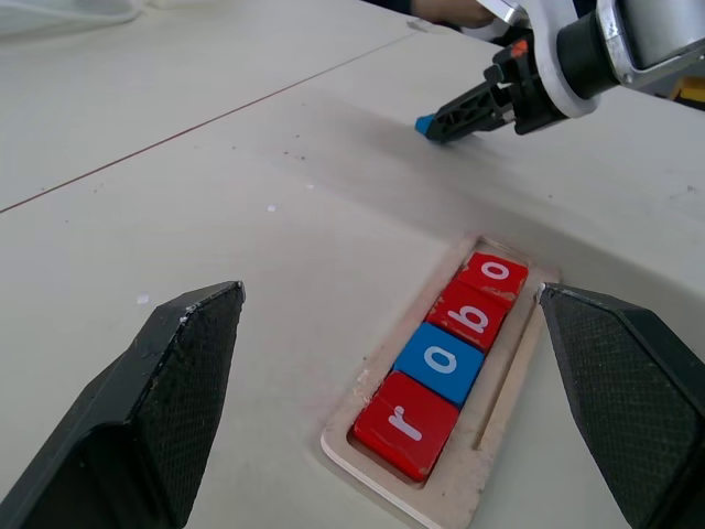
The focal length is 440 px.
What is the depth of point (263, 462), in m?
0.15
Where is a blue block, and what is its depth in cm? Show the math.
Pixel: (438, 360)
Edge pixels: (408, 343), (473, 382)
Size in pixels = sqrt((473 - 408)**2 + (382 - 343)**2) = 76 px
Actual size ~ 3.1 cm
Depth = focal length * actual size / size in pixels = 440 * 3.1 / 76 = 17.9 cm
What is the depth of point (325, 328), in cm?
19.5
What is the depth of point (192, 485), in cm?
7.3
